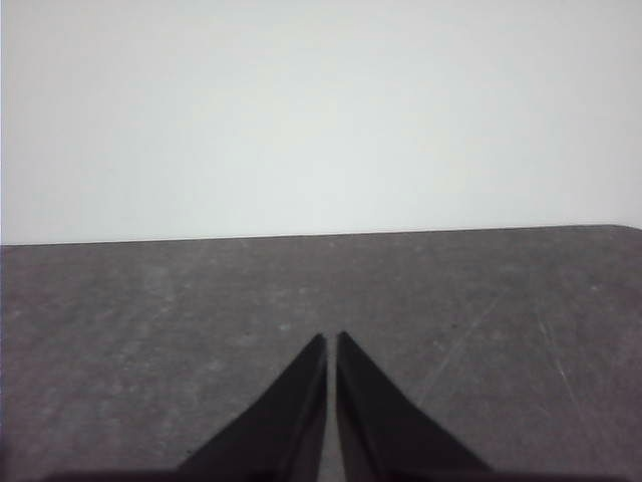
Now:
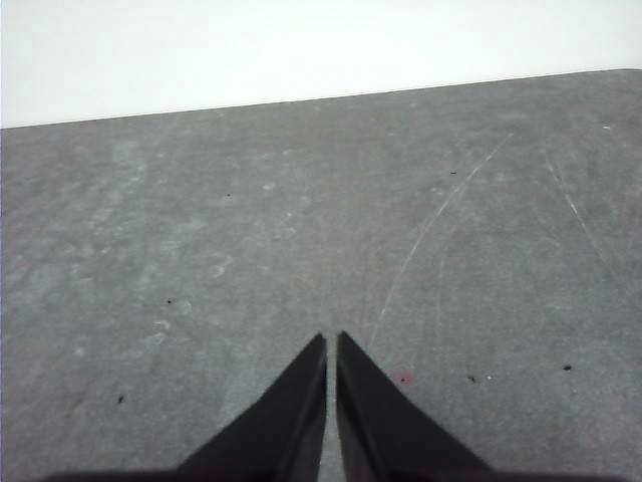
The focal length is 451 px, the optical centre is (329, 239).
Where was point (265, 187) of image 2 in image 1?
[281, 327]
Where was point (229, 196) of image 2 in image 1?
[248, 335]
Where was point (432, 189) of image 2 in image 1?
[434, 342]
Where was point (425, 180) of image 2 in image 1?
[428, 332]
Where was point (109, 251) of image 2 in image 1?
[136, 389]
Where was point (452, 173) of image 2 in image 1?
[453, 326]
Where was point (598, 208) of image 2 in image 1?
[585, 377]
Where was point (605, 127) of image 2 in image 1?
[593, 287]
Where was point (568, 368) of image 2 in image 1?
out of view
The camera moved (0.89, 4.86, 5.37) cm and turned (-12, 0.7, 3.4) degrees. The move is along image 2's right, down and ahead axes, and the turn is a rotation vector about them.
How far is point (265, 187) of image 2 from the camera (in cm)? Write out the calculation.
Same point in image 1: (281, 327)
Lens distortion: small
With the camera's turn undone = (281, 327) rotated by (12, -0.7, -3.4) degrees = (279, 234)
Shift in y = 234 − 187 = 47 px
Pixels from centre = 234 − 239 = -5 px
Depth = (focal length × move down − pixels from centre × move ahead) / shift = (451 × 4.86 − (-5) × 5.37) / 47 = (2191.86 − (-26.85)) / 47 = 2218.71 / 47 = 47.2 cm
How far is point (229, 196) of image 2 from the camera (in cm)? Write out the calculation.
Same point in image 1: (248, 335)
Lens distortion: small
With the camera's turn undone = (248, 335) rotated by (12, -0.7, -3.4) degrees = (247, 244)
Shift in y = 244 − 196 = 48 px
Pixels from centre = 244 − 239 = 5 px
Depth = (focal length × move down − pixels from centre × move ahead) / shift = (451 × 4.86 − 5 × 5.37) / 48 = (2191.86 − 26.85) / 48 = 2165.01 / 48 = 45.1 cm
